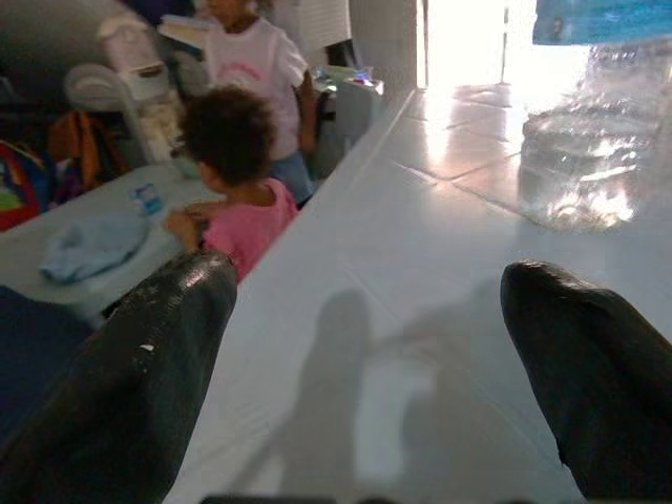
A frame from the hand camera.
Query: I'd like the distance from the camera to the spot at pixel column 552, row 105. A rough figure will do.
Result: 22 cm
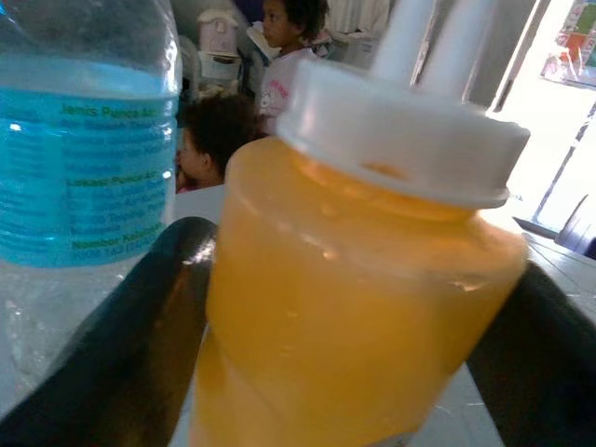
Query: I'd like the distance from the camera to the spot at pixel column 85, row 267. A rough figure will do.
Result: 12 cm
